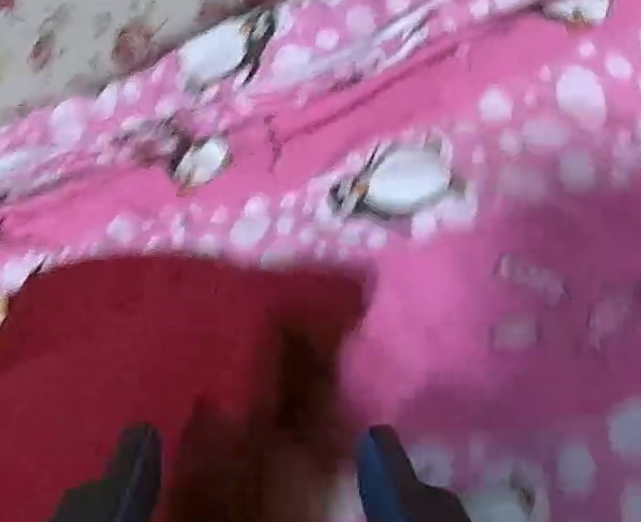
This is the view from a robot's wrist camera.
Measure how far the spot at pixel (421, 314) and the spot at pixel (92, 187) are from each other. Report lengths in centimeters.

19.1

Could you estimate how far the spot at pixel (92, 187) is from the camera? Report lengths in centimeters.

27.5

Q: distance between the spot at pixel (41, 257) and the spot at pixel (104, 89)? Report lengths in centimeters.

9.7

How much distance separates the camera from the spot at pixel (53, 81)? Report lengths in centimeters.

25.6

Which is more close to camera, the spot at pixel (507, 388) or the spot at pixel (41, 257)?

spot at pixel (507, 388)

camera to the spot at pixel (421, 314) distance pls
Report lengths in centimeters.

16.8

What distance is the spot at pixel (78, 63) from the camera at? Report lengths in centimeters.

25.1

